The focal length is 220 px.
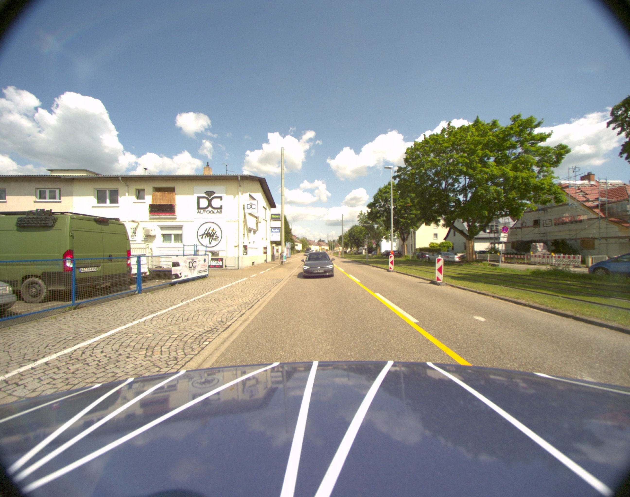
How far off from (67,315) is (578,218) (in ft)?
129

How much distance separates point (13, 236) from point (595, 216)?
4141 cm

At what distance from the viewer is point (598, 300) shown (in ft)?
23.9

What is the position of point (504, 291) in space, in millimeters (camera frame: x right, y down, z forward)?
(7573, 1615, 8913)

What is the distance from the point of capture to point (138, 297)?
7.39 meters

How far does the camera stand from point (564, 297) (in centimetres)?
786

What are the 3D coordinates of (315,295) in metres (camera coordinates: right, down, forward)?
(-0.02, 1.64, 8.19)

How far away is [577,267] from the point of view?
762 inches

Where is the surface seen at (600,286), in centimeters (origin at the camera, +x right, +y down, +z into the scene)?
(1284, 160, 998)

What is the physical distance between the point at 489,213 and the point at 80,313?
2852 cm

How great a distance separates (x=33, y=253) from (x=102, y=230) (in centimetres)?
155

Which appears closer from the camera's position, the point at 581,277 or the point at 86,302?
the point at 86,302

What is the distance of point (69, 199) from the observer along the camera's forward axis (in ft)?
56.8

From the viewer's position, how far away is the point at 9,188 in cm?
1731

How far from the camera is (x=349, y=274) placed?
1488cm

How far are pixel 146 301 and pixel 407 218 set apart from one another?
36243mm

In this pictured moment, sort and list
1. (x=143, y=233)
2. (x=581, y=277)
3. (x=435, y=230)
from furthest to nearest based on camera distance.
(x=435, y=230) → (x=143, y=233) → (x=581, y=277)

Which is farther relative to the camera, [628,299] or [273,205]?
[273,205]

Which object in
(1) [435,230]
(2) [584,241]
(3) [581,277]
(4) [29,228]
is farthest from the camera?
(1) [435,230]

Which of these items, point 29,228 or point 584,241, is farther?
point 584,241

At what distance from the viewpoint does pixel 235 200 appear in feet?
56.7

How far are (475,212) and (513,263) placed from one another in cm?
1247

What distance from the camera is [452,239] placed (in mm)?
47361
